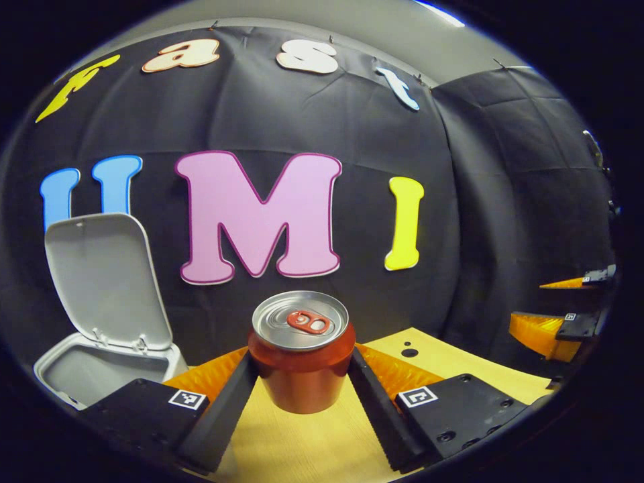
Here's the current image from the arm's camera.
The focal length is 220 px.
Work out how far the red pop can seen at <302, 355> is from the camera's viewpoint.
The camera is 0.090 metres from the red pop can seen at <302, 355>.
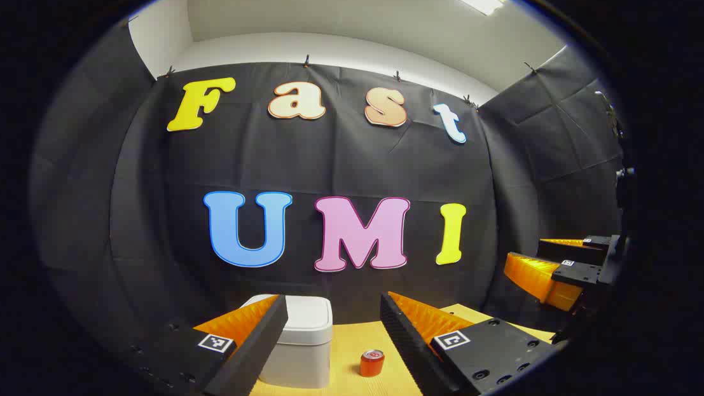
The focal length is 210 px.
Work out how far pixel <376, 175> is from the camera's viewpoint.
The camera is 0.756 metres from pixel <376, 175>.
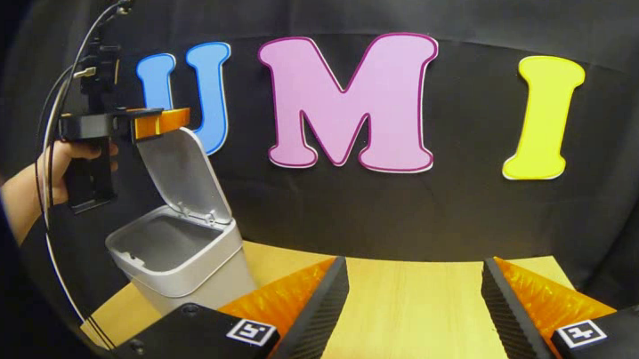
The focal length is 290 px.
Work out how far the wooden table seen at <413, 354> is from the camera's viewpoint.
The camera is 0.432 metres from the wooden table seen at <413, 354>.
